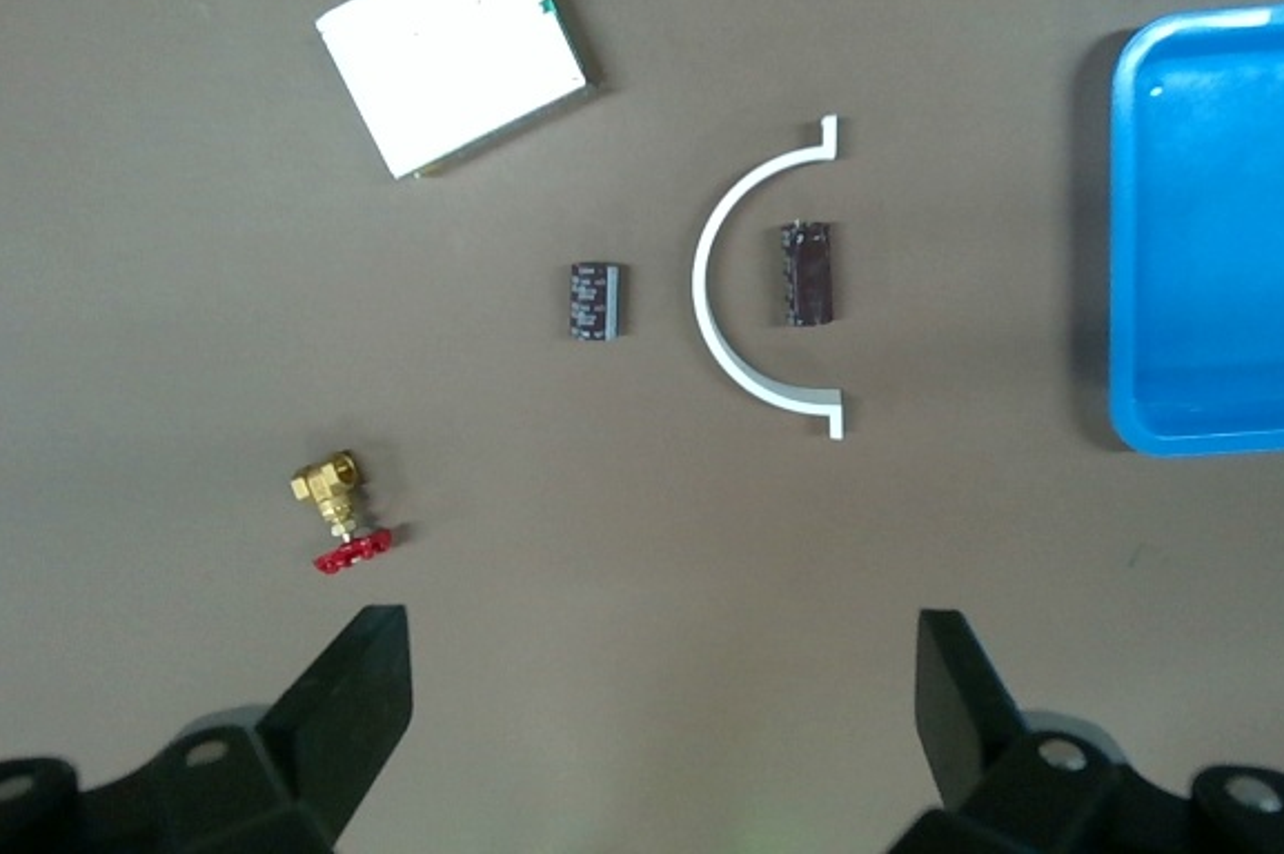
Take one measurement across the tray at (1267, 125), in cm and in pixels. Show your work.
Real size ≈ 26.2 cm
Edge pixels: (1266, 7), (1266, 448)
Size in pixels = 448 - 7 = 441 px
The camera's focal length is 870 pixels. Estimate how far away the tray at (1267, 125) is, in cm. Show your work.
Depth = focal length · real size / size in pixels = 870 · 26.2 / 441 = 51.7 cm
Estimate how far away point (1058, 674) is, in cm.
60.2
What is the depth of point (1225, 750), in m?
0.609
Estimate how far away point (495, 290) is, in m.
0.562
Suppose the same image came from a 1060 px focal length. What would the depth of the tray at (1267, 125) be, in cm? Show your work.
Depth = focal length · real size / size in pixels = 1060 · 26.2 / 441 = 63.0 cm
